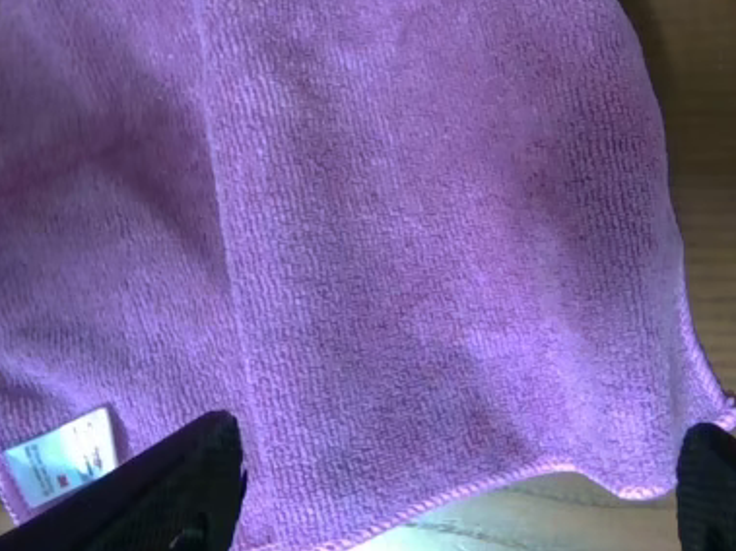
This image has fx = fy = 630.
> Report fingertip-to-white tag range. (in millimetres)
172 mm
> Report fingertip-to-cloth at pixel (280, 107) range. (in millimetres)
121 mm
